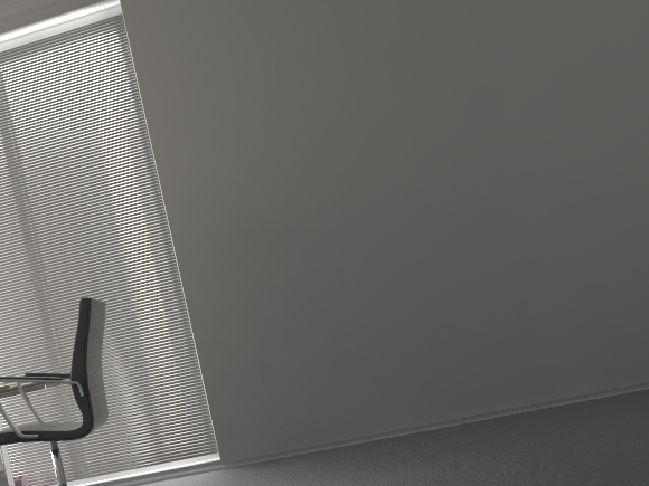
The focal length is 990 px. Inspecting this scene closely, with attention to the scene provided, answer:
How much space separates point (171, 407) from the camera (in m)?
5.94

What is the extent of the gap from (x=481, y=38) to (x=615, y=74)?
74cm

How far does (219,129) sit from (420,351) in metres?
1.75

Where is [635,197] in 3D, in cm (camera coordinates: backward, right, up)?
(-553, 165, 24)

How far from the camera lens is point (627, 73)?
557 cm

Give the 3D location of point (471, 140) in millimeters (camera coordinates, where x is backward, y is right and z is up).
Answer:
(-5680, 812, 569)

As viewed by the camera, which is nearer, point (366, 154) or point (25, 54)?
point (366, 154)

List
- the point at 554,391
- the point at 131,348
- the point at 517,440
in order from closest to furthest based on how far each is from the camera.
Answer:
the point at 517,440
the point at 554,391
the point at 131,348

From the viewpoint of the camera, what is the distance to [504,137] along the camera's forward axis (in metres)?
5.65

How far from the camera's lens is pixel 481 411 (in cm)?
560

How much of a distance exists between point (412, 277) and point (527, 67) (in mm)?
1311

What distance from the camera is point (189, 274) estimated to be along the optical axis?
19.3 feet

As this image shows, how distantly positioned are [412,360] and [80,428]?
2.15 m

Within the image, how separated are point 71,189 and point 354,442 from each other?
2333 millimetres

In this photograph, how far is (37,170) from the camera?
614cm

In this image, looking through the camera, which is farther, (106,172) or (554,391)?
(106,172)

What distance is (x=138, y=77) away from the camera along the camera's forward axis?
5993mm

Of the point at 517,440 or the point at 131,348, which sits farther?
the point at 131,348

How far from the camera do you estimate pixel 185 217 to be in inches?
233

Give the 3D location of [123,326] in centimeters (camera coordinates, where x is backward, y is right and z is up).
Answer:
(-601, -123, -51)

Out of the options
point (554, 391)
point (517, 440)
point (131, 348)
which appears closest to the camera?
point (517, 440)

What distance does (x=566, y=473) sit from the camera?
142 inches

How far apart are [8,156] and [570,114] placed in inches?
133
